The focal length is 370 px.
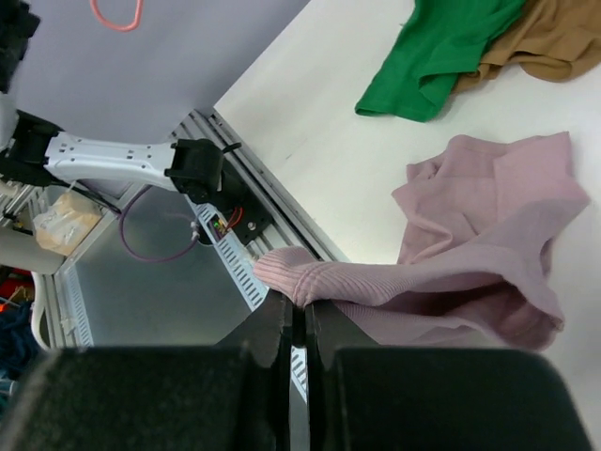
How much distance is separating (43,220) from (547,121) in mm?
1019

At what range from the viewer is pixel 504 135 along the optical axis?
0.476m

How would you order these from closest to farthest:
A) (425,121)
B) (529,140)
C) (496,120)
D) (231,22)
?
1. (529,140)
2. (496,120)
3. (425,121)
4. (231,22)

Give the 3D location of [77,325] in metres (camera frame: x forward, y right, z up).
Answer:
(0.792, -0.494, -0.209)

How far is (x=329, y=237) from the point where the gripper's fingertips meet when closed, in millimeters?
409

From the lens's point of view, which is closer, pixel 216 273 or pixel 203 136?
pixel 216 273

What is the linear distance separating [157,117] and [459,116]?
63.6cm

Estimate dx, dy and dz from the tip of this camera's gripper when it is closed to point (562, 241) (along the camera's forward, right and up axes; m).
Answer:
(0.255, 0.288, 0.007)

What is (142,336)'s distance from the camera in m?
0.680

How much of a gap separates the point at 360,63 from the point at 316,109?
10.9 cm

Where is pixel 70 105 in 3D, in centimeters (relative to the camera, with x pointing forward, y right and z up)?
(71.5, -45.9, 24.4)

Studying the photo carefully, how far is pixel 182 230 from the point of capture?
0.727 metres

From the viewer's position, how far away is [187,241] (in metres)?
0.708

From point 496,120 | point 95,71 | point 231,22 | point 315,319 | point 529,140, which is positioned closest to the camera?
point 315,319

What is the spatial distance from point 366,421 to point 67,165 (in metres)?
0.638

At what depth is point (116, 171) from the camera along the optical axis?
1.823ft

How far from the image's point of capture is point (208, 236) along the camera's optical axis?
684mm

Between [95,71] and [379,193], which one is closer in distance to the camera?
[379,193]

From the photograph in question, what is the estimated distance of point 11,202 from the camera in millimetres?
1147

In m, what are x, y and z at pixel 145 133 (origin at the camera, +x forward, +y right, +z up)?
(0.833, -0.363, 0.218)

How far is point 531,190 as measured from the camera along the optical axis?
1.397ft

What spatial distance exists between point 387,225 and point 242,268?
25.0 centimetres

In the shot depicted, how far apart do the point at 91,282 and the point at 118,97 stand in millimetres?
411

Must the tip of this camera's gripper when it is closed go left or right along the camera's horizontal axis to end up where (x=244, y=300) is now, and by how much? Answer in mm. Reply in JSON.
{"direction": "left", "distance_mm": 94}

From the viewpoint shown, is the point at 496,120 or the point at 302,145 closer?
the point at 496,120

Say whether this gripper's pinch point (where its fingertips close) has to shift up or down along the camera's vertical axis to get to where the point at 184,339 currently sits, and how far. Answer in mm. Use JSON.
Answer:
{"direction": "down", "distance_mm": 169}

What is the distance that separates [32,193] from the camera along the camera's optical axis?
115.7 cm
